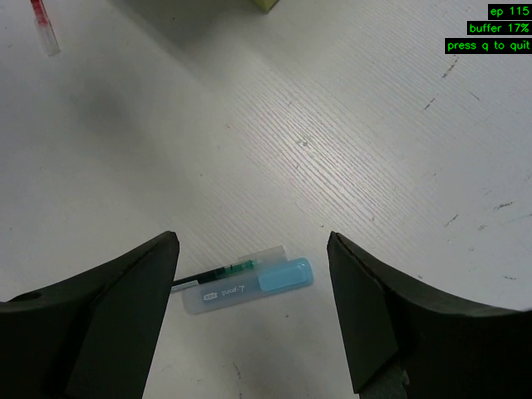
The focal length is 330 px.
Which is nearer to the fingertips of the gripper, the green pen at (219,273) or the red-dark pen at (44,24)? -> the green pen
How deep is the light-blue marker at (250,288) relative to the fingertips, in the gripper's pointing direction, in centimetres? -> 4.0 centimetres
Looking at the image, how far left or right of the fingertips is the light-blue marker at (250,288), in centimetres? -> left 0.8 centimetres
